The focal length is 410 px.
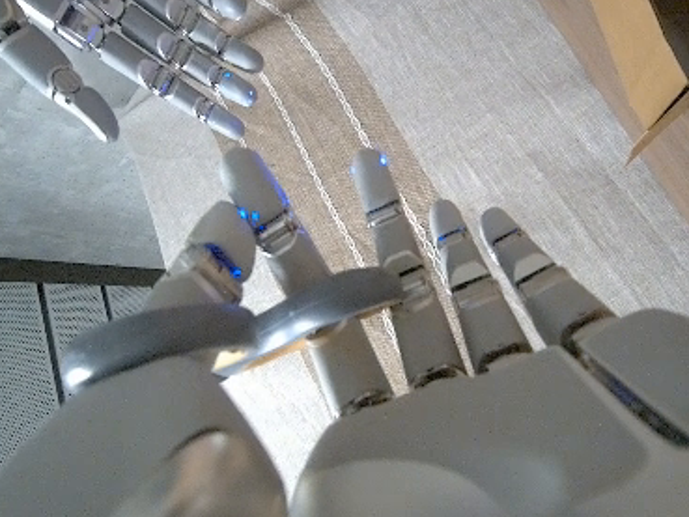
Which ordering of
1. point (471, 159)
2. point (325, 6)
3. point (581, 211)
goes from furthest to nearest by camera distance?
point (325, 6)
point (471, 159)
point (581, 211)

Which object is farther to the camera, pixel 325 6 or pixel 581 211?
pixel 325 6

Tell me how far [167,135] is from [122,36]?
0.740 metres

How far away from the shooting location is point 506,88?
0.573 m

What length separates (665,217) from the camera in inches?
18.11

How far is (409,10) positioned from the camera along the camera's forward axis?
2.185 ft

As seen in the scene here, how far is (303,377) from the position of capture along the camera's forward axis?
69.2 cm

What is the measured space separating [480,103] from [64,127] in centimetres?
100.3

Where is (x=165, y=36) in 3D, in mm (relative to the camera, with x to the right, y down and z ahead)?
(-112, -129, 281)

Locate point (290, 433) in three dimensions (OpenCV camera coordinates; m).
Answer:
(-0.088, 0.270, 0.696)

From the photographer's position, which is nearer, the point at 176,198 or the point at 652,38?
the point at 652,38

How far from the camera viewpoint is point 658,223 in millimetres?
463

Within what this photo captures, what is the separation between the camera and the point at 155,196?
97.0 centimetres

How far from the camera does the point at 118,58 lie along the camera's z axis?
0.933 feet

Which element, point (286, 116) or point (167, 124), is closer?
point (286, 116)

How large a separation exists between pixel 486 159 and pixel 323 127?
0.293 metres

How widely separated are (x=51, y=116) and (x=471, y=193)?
997 millimetres

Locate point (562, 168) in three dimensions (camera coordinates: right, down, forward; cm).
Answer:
(28.8, -10.8, 52.6)

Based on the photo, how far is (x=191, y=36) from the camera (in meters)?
0.284

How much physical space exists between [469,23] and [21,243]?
143.3cm

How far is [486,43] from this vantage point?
23.41 inches

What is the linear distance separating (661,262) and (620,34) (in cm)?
28.7

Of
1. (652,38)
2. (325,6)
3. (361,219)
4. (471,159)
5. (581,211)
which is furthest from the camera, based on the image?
(325,6)
